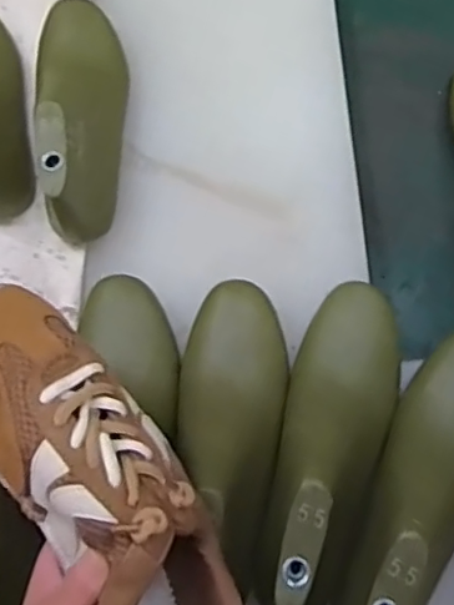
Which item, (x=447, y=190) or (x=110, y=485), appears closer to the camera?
(x=110, y=485)

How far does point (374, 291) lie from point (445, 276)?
0.359ft

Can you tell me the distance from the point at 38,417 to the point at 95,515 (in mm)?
53

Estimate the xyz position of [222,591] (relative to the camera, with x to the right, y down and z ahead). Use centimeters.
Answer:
(-0.1, 14.9, 38.3)

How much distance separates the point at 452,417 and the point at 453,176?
25.1 centimetres

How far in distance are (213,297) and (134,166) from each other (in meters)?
0.153

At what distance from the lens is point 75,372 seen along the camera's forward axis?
365 mm

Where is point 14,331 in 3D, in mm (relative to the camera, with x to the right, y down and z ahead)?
(-106, 13, 365)

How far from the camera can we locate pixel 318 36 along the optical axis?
2.082ft

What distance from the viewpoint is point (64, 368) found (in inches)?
14.34

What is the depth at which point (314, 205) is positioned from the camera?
1.910 feet

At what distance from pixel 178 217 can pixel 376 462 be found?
25.0cm

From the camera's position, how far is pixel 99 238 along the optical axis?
0.585m

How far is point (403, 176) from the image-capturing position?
0.629 meters

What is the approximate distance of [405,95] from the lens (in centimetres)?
65.1

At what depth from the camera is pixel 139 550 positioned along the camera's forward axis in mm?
346

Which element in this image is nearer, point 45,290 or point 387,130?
point 45,290

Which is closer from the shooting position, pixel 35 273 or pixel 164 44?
pixel 35 273

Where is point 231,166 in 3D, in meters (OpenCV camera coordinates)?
(0.004, -0.118, 0.605)

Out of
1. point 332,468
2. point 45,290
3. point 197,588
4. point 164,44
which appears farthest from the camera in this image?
point 164,44

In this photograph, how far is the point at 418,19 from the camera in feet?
2.230

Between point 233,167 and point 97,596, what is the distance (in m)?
0.363

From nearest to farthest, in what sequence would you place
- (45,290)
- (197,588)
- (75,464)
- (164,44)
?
(75,464)
(197,588)
(45,290)
(164,44)
